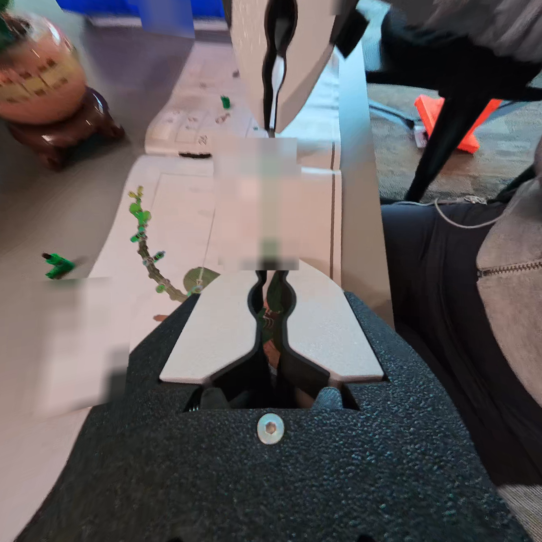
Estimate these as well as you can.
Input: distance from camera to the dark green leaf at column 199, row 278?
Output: 16.2 cm.
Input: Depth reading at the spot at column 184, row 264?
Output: 16.7 cm.
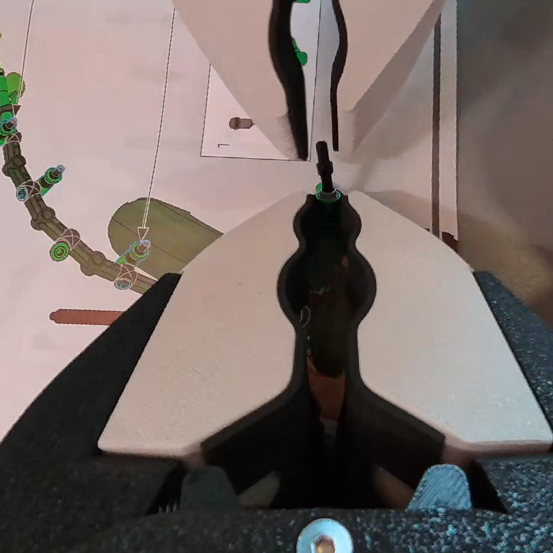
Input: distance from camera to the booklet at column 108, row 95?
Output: 16.4 cm.
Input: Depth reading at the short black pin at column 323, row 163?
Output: 13.3 cm.
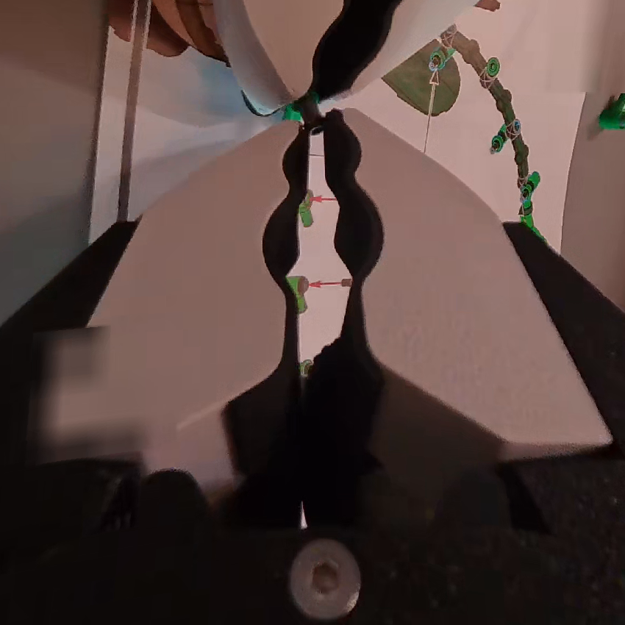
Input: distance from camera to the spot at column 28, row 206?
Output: 12.8 cm.
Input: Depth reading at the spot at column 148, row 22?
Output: 12.6 cm.
